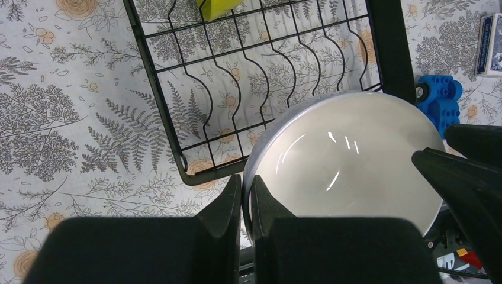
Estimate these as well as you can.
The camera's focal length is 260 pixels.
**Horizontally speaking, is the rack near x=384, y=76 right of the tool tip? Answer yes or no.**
Yes.

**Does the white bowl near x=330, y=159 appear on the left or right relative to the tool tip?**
Right.

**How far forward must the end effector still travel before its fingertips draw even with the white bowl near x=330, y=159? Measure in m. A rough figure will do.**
0.03 m.

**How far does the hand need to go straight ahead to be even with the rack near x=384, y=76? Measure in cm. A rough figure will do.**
20 cm.

